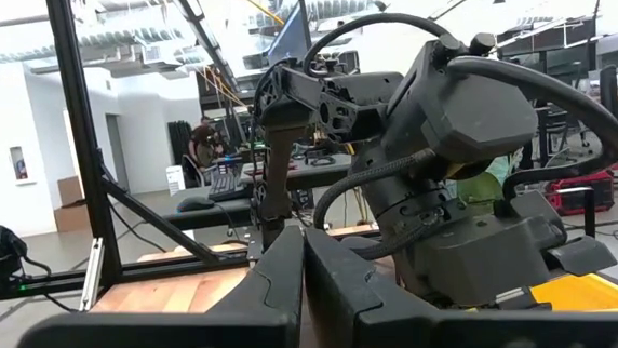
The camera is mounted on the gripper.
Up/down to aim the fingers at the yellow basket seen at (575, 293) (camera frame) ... down
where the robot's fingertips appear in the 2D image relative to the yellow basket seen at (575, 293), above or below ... above
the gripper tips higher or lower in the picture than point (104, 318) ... higher
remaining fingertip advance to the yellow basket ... 16.6cm
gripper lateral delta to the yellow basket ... 26.8cm to the right
